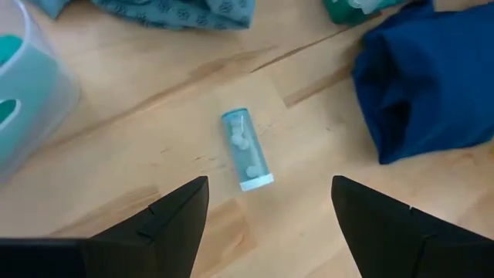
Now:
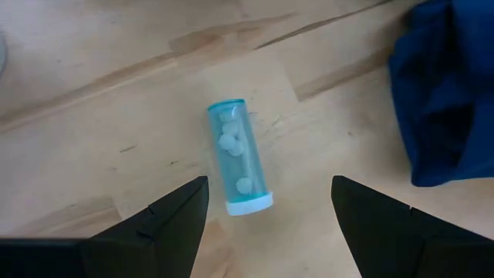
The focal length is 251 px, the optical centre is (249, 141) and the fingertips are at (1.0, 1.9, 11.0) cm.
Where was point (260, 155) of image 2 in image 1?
[262, 148]
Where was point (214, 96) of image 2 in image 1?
[225, 107]
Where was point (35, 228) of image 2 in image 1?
[103, 211]
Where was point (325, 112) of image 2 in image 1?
[307, 114]
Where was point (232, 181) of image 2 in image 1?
[243, 169]
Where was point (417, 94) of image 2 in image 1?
[374, 96]
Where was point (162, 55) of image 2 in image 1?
[184, 81]
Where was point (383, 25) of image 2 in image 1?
[344, 47]
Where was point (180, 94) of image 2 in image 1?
[200, 108]
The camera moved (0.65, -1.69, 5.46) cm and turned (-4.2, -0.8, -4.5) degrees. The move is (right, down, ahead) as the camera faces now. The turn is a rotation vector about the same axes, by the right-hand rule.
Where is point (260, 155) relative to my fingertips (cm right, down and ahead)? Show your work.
Same point in image 1: (262, 148)
Lens distortion: small
Without the rotation = (262, 148) rotated by (4.2, 0.8, 4.5) degrees = (266, 131)
Shift in y = 131 − 155 = -24 px
Pixels from centre = 131 − 141 = -10 px
Depth = (focal length × move down − pixels from centre × move ahead) ÷ shift = (251 × (-1.69) − (-10) × 5.46) ÷ (-24) = (-424.19 − (-54.6)) ÷ (-24) = -369.59 ÷ (-24) = 15.4 cm
Right of the camera = (x − centre x) × depth ÷ focal length = (260 − 249) × 15.4 ÷ 251 = 0.7 cm
Down from the camera = (y − centre y) × depth ÷ focal length = (155 − 141) × 15.4 ÷ 251 = 0.9 cm
From the fingertips = (right, down, depth) − fingertips = (0.7, 0.9, 15.4) − (1.0, 1.9, 11.0) = (-0.3, -1.0, 4.4) cm
Between the fingers? no
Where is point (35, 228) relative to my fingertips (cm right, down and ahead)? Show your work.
Same point in image 1: (103, 211)
Lens distortion: small
Without the rotation = (103, 211) rotated by (4.2, 0.8, 4.5) degrees = (106, 180)
Shift in x = 106 − 35 = 71 px
Pixels from centre = 106 − 249 = -143 px
Depth = (focal length × move right − pixels from centre × move ahead) ÷ shift = (251 × 0.65 − (-143) × 5.46) ÷ 71 = (163.15 − (-780.78)) ÷ 71 = 943.93 ÷ 71 = 13.3 cm
Right of the camera ≈ -11.5 cm
Down from the camera ≈ 4.7 cm
From the fingertips = (right, down, depth) − fingertips = (-11.5, 4.7, 13.3) − (1.0, 1.9, 11.0) = (-12.5, 2.8, 2.3) cm
Between the fingers? no
